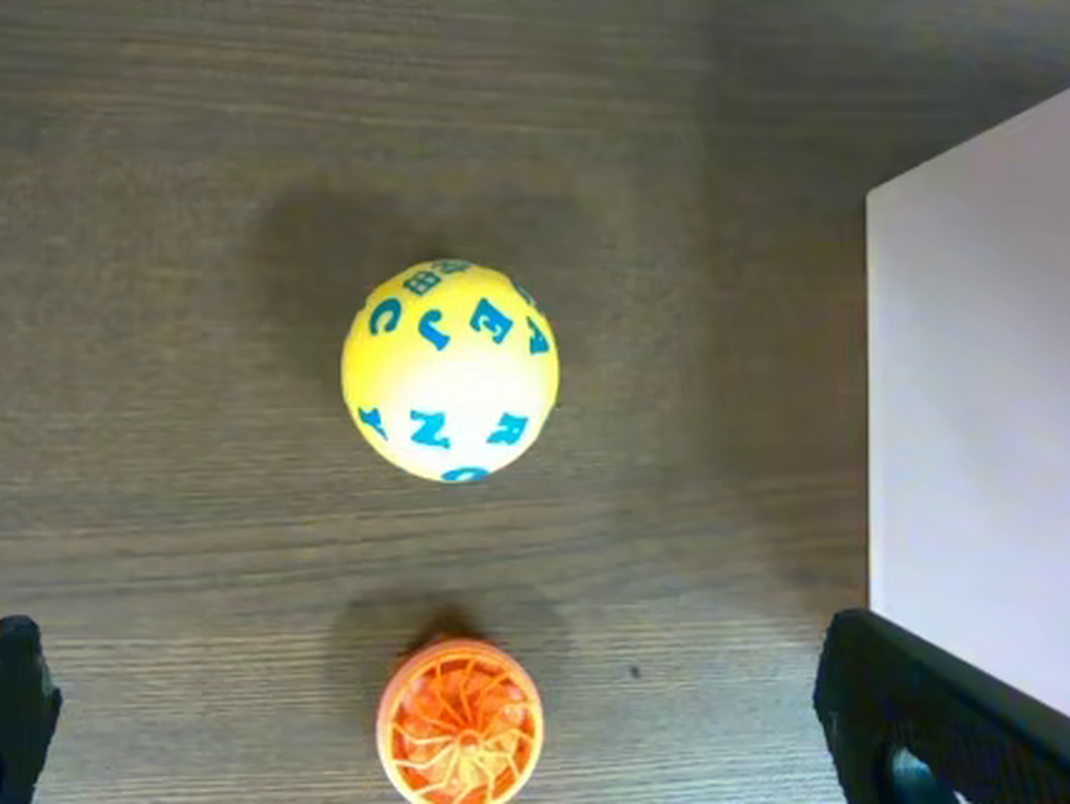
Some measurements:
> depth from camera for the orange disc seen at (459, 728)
Approximately 244 mm
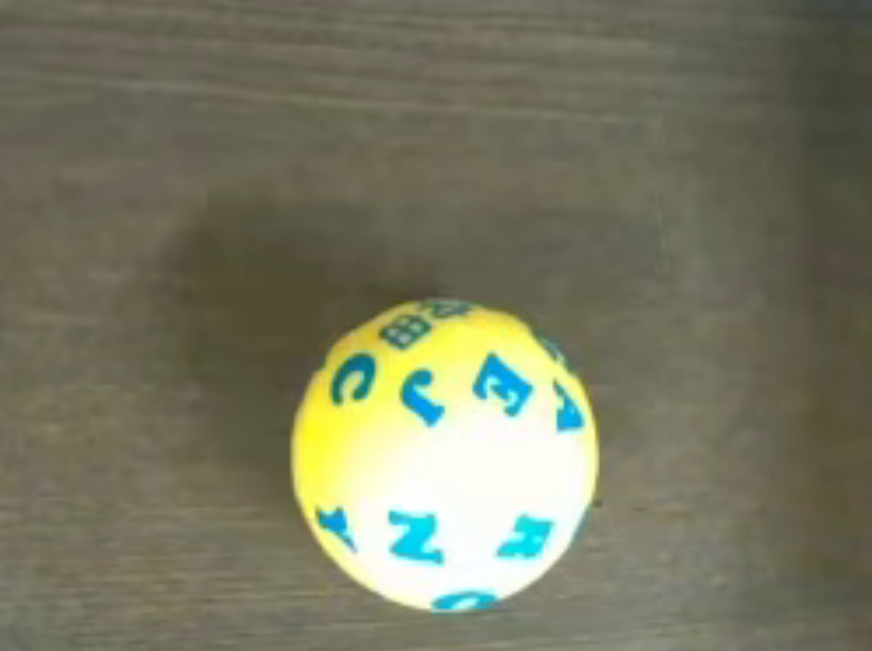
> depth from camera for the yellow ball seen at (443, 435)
Approximately 220 mm
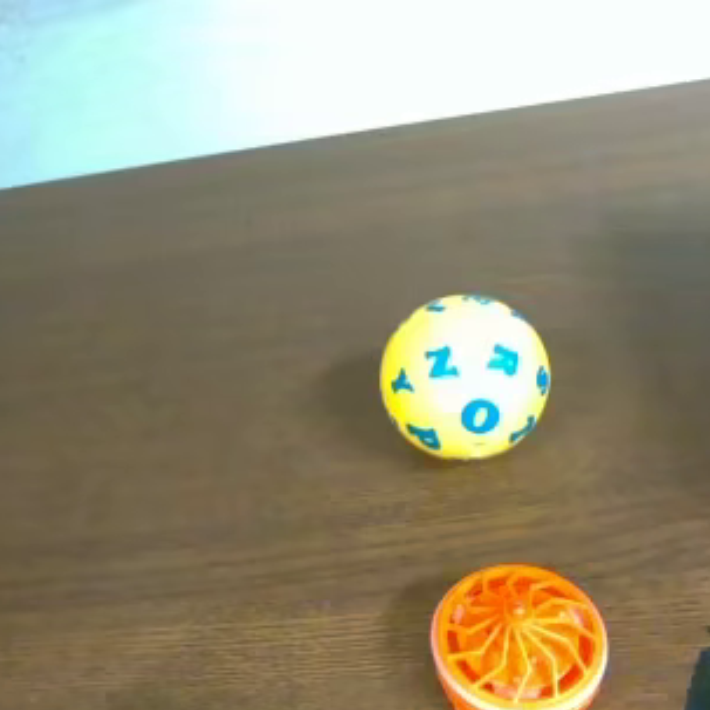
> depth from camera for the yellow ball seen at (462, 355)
Approximately 274 mm
